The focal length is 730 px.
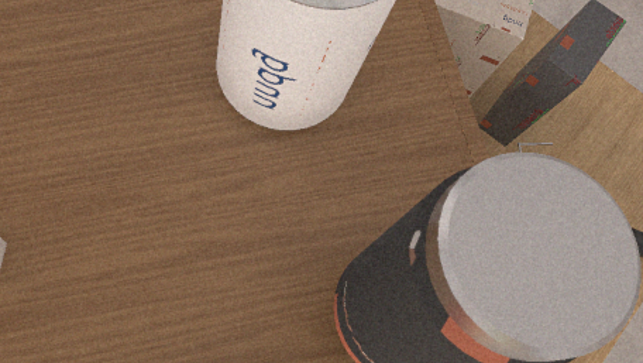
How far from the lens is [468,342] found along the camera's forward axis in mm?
211

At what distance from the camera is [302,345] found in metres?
0.322

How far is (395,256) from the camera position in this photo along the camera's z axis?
233 millimetres

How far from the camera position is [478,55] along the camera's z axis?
2.447 ft

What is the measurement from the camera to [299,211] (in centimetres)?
33.9

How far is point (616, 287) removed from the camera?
0.204 m

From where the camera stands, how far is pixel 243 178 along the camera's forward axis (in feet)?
1.112

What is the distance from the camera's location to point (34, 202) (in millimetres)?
318

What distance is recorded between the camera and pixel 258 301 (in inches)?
12.76
